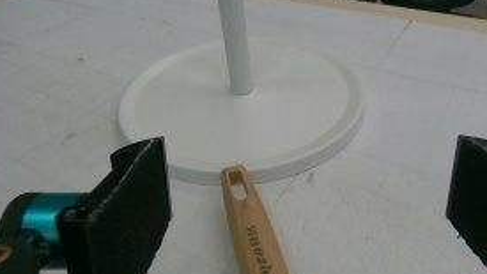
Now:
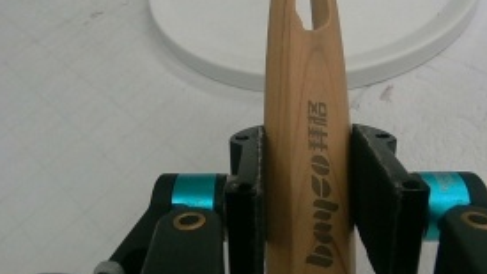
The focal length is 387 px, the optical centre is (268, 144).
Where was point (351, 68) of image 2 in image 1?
[283, 162]
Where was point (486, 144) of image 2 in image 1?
[381, 205]
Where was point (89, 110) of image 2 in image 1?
hidden
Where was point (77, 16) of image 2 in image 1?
[53, 138]
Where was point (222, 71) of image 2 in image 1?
[186, 172]
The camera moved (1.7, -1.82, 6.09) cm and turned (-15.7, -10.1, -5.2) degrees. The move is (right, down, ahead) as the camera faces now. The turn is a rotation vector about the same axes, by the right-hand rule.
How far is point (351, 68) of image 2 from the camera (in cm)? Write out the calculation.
Match in image 1: (283, 162)
Lens distortion: small
Corrected for the turn = (283, 162) rotated by (15.7, 10.1, 5.2) degrees = (357, 58)
Disparity in y = 58 - 68 = -10 px
Pixels from centre = 58 - 144 = -86 px
Depth = (focal length * move down - pixels from centre * move ahead) / disparity = (387 * (-1.82) - (-86) * 6.09) / (-10) = (-704.34 - (-523.74)) / (-10) = -180.6 / (-10) = 18.1 cm
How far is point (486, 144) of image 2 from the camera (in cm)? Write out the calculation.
Match in image 1: (381, 205)
Lens distortion: small
Corrected for the turn = (381, 205) rotated by (15.7, 10.1, 5.2) degrees = (457, 113)
Disparity in y = 113 - 144 = -31 px
Pixels from centre = 113 - 144 = -31 px
Depth = (focal length * move down - pixels from centre * move ahead) / disparity = (387 * (-1.82) - (-31) * 6.09) / (-31) = (-704.34 - (-188.79)) / (-31) = -515.55 / (-31) = 16.6 cm
